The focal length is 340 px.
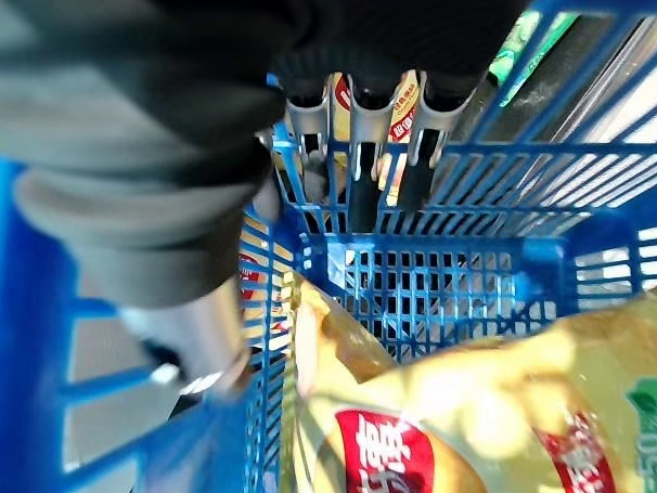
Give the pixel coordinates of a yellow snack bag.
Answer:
(450, 440)

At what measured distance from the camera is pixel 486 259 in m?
0.294

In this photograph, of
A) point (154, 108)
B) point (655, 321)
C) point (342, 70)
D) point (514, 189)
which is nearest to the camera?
point (154, 108)

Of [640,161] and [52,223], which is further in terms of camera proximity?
[640,161]

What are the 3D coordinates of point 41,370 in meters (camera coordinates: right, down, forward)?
(-0.066, 0.029, 0.075)

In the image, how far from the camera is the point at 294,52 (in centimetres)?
6.5

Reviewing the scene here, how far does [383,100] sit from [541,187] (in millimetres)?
139

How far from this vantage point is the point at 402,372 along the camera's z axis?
129 millimetres

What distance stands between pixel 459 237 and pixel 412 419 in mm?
203

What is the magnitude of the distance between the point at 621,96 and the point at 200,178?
14.2 cm

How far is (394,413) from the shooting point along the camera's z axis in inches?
4.82

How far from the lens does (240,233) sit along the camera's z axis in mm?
85

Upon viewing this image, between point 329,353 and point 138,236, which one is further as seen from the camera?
point 329,353

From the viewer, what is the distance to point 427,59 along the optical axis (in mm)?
69

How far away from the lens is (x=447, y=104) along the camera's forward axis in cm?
10.3

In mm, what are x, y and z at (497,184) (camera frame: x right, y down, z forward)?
(93, -34, 195)

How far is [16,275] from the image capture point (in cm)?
7.2

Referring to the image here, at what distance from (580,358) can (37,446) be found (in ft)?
0.541
